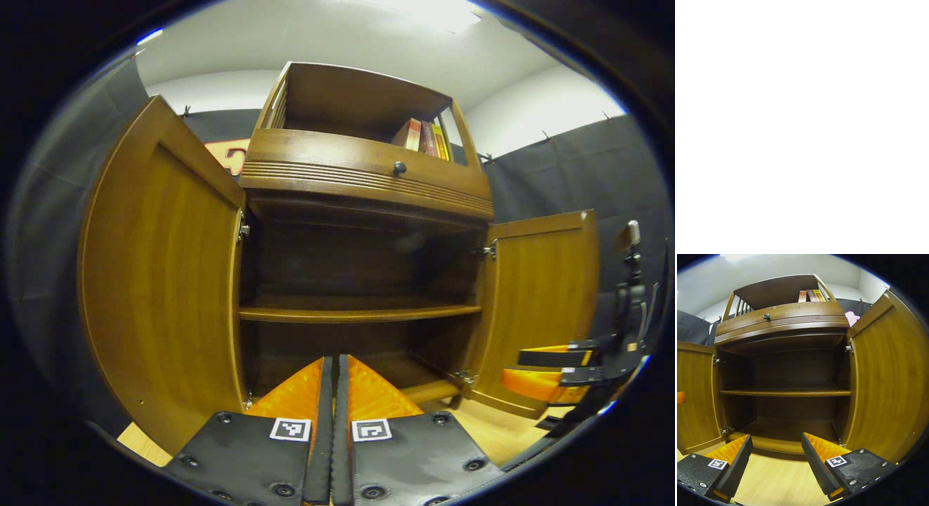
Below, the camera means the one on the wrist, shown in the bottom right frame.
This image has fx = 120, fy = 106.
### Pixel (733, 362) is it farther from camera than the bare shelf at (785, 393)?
yes

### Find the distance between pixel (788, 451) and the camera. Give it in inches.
around 15.7in

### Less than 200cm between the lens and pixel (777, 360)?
yes

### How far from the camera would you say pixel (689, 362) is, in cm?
around 25.6cm

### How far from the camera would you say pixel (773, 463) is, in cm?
around 39.2cm

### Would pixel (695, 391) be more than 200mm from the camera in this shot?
yes

